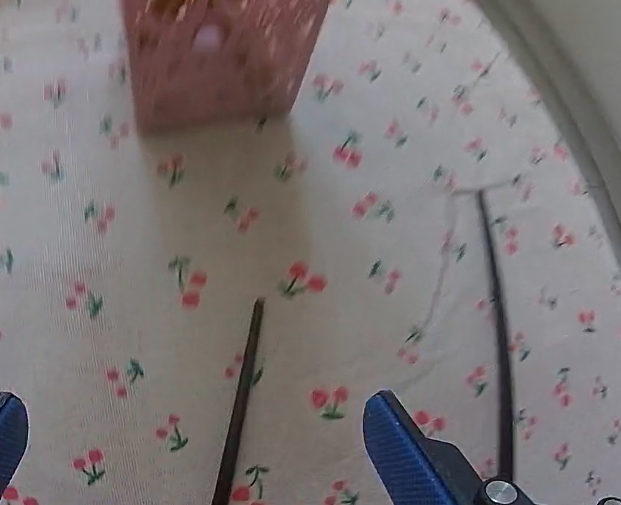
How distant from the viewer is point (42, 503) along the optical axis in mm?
117

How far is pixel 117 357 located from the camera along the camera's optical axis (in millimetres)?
143

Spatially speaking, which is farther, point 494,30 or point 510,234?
point 494,30

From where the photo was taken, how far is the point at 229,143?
0.609 ft

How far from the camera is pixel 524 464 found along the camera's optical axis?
0.174 meters

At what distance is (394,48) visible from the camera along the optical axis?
0.782ft

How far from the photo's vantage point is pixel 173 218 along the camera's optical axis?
6.58 inches

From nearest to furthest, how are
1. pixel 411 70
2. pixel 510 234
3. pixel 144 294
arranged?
pixel 144 294
pixel 510 234
pixel 411 70

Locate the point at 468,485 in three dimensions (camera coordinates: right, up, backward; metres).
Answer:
(0.034, -0.045, -0.080)

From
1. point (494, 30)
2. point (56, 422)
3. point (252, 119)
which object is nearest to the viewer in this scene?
point (56, 422)

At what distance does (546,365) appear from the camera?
0.195 meters

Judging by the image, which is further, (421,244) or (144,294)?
(421,244)

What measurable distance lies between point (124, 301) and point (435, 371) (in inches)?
4.83

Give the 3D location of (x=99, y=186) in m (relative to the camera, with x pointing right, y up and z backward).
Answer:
(-0.080, 0.026, -0.163)

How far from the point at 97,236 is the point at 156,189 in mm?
29

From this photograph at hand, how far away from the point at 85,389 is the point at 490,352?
0.163m

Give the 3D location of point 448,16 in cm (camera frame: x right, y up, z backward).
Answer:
(10.1, 15.5, -27.1)

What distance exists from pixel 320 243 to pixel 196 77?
0.078 m

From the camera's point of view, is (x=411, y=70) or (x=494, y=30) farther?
(x=494, y=30)

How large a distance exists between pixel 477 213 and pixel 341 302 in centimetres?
8.7

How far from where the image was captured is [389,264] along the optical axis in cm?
18.7

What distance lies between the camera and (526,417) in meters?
0.182

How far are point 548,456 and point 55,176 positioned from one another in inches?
9.77
